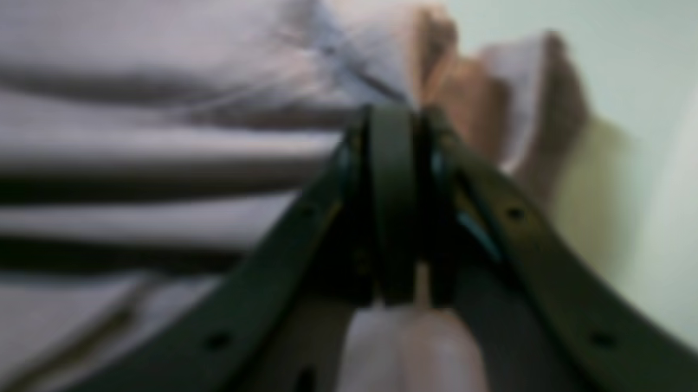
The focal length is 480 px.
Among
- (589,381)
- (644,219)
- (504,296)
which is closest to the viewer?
(589,381)

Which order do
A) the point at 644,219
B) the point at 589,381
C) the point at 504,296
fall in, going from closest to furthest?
the point at 589,381 < the point at 504,296 < the point at 644,219

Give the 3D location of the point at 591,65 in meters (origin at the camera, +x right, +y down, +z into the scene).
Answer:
(0.090, -0.048, 0.163)

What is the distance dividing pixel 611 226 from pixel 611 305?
0.350ft

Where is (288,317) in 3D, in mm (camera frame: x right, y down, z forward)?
(-8, 16, 65)

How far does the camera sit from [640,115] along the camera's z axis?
158 mm

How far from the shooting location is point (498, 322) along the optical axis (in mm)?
75

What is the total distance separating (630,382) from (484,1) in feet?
0.521

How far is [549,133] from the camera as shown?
14.8 centimetres

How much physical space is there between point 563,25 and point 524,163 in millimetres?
65

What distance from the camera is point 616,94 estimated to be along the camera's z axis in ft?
0.525

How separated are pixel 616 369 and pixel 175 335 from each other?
5.1 cm

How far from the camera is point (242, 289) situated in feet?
0.228

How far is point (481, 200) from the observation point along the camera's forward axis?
83 millimetres

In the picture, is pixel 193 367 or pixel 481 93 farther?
pixel 481 93

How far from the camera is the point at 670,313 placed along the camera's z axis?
0.143 metres

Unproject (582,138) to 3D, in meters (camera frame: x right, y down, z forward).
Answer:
(0.082, -0.020, 0.156)

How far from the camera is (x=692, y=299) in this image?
14.3cm

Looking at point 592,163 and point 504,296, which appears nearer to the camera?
point 504,296

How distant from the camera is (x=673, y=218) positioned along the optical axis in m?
0.149

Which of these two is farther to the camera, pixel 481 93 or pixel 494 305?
pixel 481 93

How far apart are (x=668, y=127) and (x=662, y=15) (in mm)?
47

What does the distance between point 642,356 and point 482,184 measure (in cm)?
4.2
